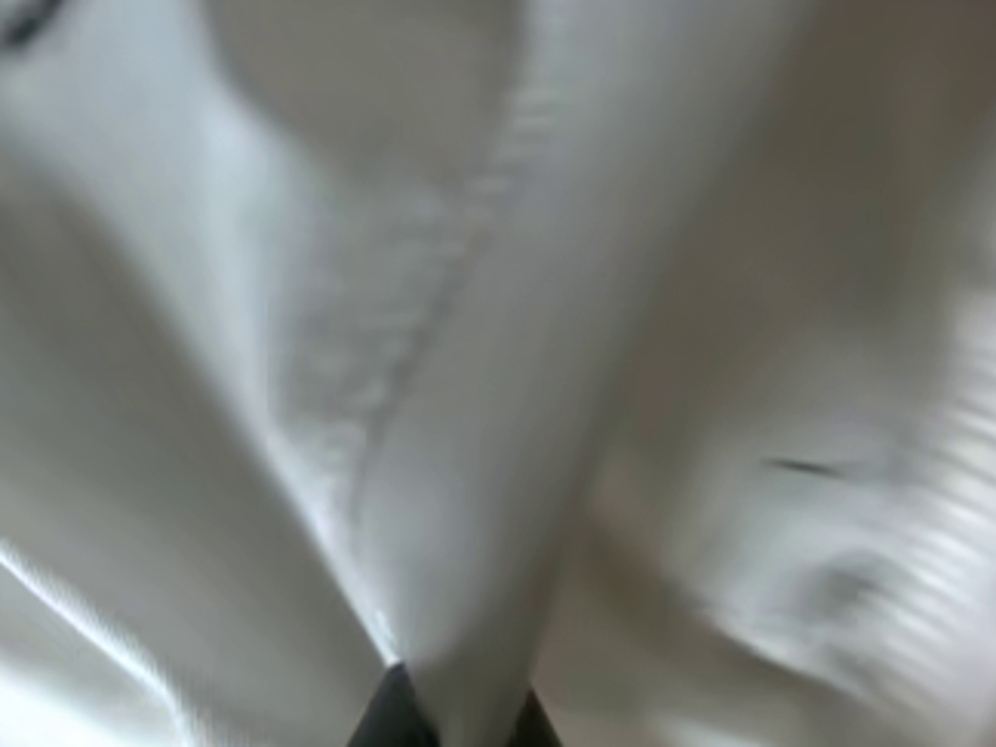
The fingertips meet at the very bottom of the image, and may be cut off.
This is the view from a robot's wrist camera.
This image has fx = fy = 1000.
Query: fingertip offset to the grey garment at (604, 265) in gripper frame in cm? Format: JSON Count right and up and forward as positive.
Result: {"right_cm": 2.3, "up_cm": 2.0, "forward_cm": 8.1}
